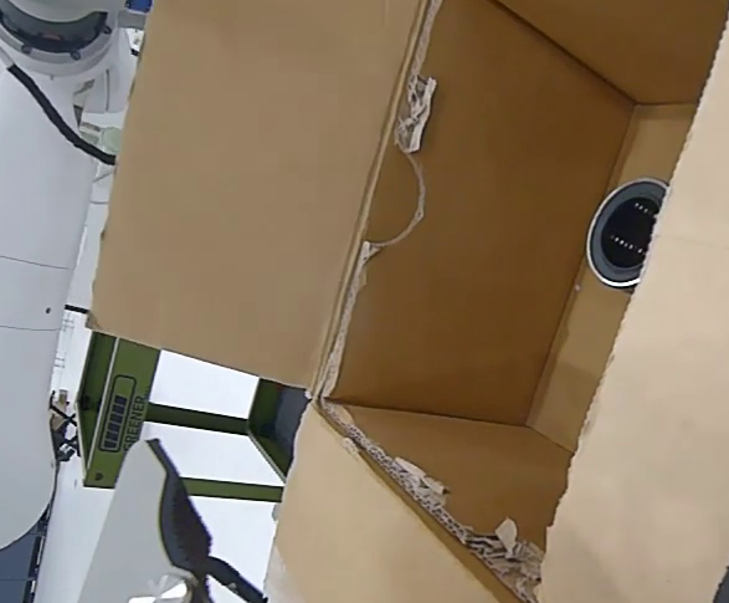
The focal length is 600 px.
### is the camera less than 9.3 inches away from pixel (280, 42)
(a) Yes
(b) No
b

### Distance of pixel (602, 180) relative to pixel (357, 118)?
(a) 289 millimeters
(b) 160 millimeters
b

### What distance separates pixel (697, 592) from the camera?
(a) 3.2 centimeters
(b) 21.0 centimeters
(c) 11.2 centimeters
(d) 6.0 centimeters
c

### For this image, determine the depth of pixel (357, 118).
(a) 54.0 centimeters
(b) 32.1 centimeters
b

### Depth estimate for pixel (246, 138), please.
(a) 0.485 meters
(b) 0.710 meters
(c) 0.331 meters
c

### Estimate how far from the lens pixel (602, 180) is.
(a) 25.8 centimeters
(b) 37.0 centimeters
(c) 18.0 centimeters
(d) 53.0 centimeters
b

